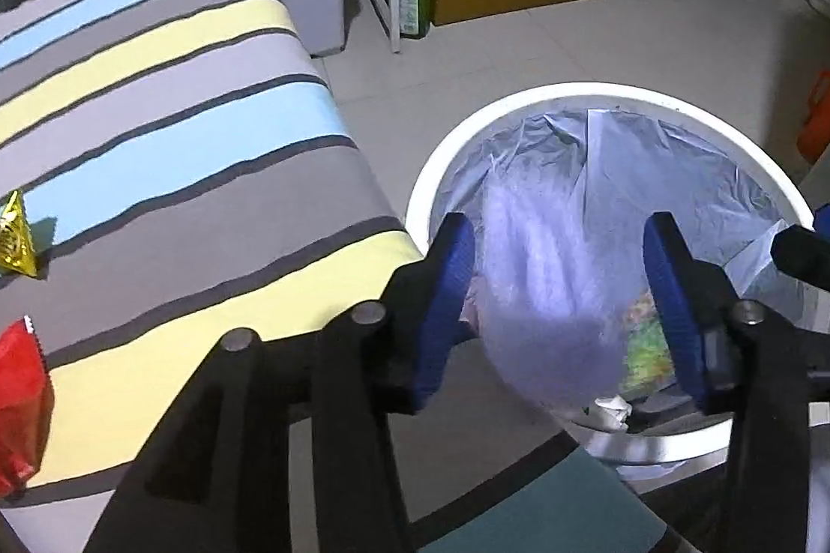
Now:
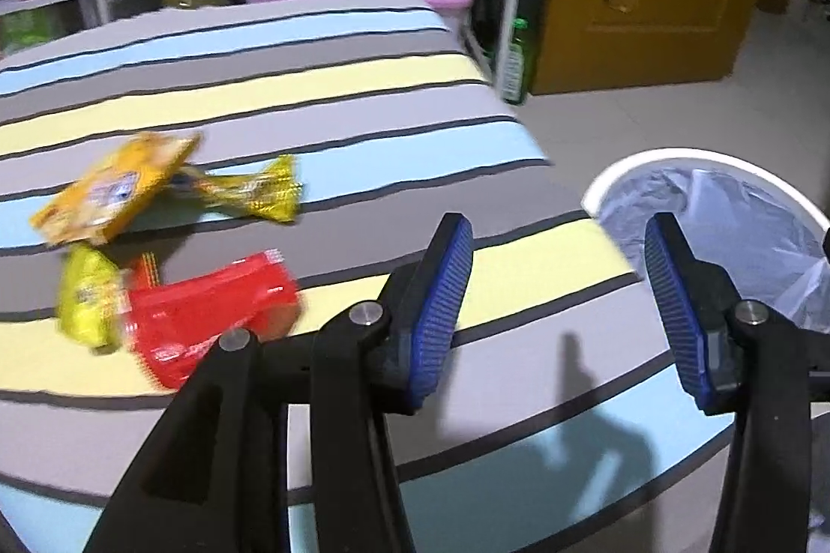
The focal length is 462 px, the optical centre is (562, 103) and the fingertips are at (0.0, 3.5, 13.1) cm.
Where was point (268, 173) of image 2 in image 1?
[5, 218]
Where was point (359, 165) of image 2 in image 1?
[107, 181]
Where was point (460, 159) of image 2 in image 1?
[222, 154]
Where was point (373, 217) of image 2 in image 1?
[115, 257]
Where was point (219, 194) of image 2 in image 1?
out of view
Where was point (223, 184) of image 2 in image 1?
out of view
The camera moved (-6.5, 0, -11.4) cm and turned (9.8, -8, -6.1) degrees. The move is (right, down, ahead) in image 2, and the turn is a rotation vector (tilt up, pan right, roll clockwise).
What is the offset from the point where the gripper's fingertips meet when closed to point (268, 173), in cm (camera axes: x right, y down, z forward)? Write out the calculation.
Match in image 1: (5, 218)
Lens distortion: too large to triangulate
Depth by eye ≈ 21.0 cm
Right of the camera ≈ -15.9 cm
Down from the camera ≈ 3.8 cm
From the fingertips = (right, down, depth) - fingertips = (-15.9, 3.8, 21.0) - (0.0, 3.5, 13.1) = (-15.9, 0.3, 7.9) cm
Would closing now pinch that exact spot? no
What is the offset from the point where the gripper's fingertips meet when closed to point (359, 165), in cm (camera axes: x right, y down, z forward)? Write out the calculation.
Match in image 1: (107, 181)
Lens distortion: too large to triangulate
Depth by eye ≈ 26.5 cm
Right of the camera ≈ -12.6 cm
Down from the camera ≈ 3.8 cm
From the fingertips = (right, down, depth) - fingertips = (-12.6, 3.8, 26.5) - (0.0, 3.5, 13.1) = (-12.6, 0.3, 13.4) cm
Would closing now pinch that exact spot? no
